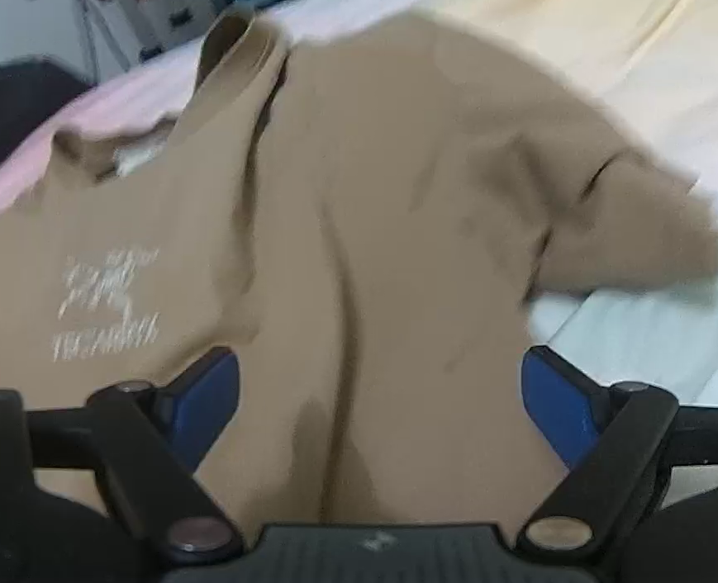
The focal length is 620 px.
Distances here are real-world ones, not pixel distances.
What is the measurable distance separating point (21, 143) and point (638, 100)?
550 mm

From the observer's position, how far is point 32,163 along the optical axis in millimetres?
492

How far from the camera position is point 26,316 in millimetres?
277

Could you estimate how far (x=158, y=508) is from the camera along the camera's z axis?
64mm

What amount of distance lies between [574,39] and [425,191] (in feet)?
0.573

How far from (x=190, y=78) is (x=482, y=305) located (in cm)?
38.2

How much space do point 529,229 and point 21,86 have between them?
21.47 inches

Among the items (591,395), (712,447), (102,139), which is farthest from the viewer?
(102,139)

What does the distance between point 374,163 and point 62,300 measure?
16.3 cm

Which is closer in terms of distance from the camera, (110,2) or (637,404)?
(637,404)

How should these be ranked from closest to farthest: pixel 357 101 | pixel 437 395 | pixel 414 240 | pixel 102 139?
pixel 437 395 < pixel 414 240 < pixel 357 101 < pixel 102 139

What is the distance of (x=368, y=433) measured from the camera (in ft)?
0.658

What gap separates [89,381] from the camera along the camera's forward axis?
0.243 metres

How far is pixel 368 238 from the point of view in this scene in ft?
0.782

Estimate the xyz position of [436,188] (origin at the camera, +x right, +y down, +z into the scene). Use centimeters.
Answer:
(3.1, -4.1, 24.0)

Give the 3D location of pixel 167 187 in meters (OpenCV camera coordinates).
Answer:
(-0.092, -0.048, 0.280)

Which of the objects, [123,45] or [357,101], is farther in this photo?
[123,45]

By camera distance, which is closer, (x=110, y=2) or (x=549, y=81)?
(x=549, y=81)

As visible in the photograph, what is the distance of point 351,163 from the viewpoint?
26.0cm

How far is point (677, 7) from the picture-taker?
1.035 ft

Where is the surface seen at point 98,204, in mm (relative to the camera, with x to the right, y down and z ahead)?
(-136, -42, 297)

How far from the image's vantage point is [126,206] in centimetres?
28.5

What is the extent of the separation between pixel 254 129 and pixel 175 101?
0.224 m
